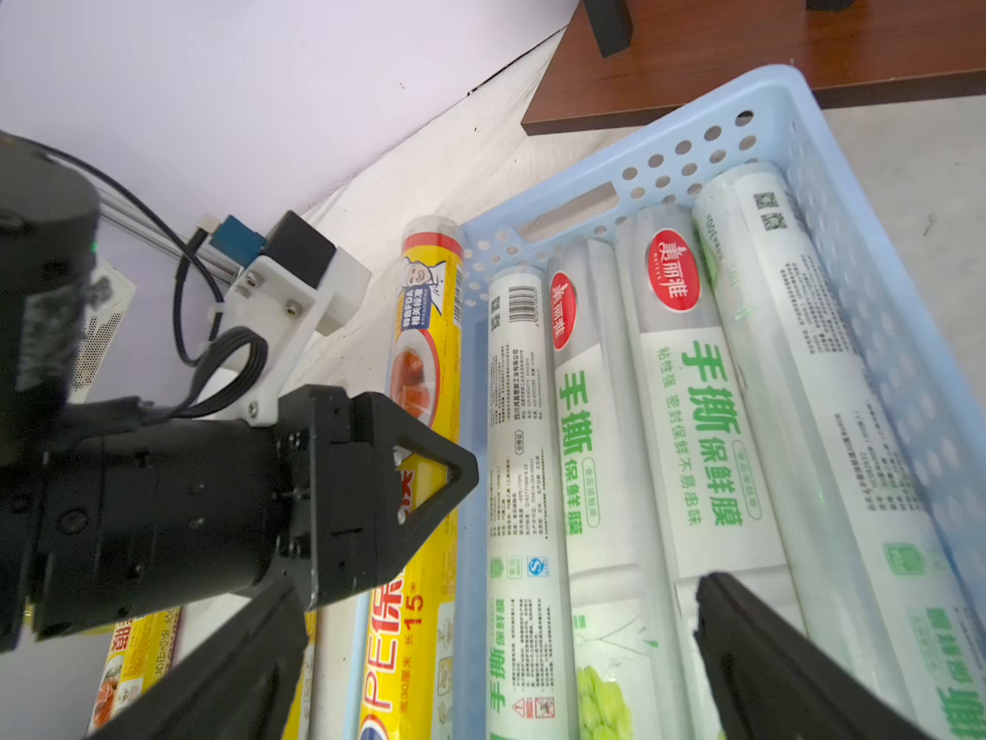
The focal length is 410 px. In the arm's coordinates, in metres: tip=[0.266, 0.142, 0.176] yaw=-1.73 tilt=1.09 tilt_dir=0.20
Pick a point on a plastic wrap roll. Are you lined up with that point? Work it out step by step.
Plastic wrap roll: at (892, 620)
Where the gripper would land, going straight down: (651, 607)
Error right in the picture ≈ 0.080 m
Error up in the picture ≈ -0.003 m
Picture right, in the arm's axes = (cos(yaw), sin(yaw)) = (cos(-1.73), sin(-1.73)) = (-0.159, -0.987)
Picture up, in the arm's axes = (-sin(yaw), cos(yaw)) = (0.987, -0.159)
Move = error right × picture right + error up × picture up = 0.080 × (-0.159, -0.987) + (-0.003) × (0.987, -0.159) = (-0.016, -0.078) m
New position = tip + move = (0.266, 0.142) + (-0.016, -0.078) = (0.250, 0.064) m
Length of the move = √((-0.016)² + (-0.078)²) = 0.080 m
Lined up (within 0.02 m)? 0.080 ≥ 0.02, so no
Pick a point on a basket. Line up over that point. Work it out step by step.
Basket: at (760, 119)
Where the gripper would land, going straight down: (651, 607)
Error right in the picture ≈ 0.100 m
Error up in the picture ≈ 0.206 m
Picture right, in the arm's axes = (cos(yaw), sin(yaw)) = (cos(-1.73), sin(-1.73)) = (-0.159, -0.987)
Picture up, in the arm's axes = (-sin(yaw), cos(yaw)) = (0.987, -0.159)
Move = error right × picture right + error up × picture up = 0.100 × (-0.159, -0.987) + 0.206 × (0.987, -0.159) = (0.187, -0.131) m
New position = tip + move = (0.266, 0.142) + (0.187, -0.131) = (0.453, 0.011) m
Length of the move = √(0.187² + (-0.131)²) = 0.228 m
Lined up to begin with (within 0.02 m)? 0.228 ≥ 0.02, so no
